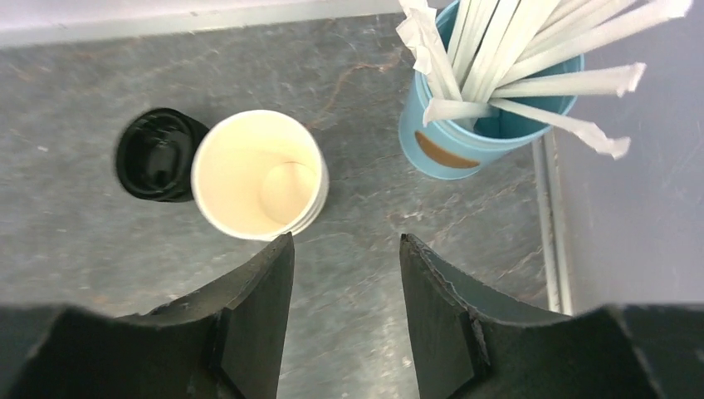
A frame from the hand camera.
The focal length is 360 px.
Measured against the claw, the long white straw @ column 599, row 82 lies right.
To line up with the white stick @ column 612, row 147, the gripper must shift right.
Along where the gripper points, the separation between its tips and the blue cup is 0.12 meters.
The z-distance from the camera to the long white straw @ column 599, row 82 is 0.20 meters.
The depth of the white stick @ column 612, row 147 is 0.17 meters.
